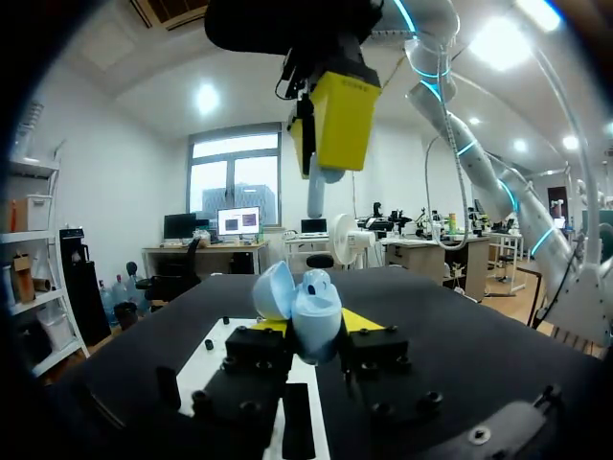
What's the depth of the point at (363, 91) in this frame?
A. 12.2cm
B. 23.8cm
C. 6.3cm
C
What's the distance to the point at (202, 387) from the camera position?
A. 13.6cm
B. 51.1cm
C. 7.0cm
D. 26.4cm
A
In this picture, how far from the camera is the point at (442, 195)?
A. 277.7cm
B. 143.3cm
A
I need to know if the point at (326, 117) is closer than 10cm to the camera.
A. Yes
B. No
A
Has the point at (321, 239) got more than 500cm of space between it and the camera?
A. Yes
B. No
B
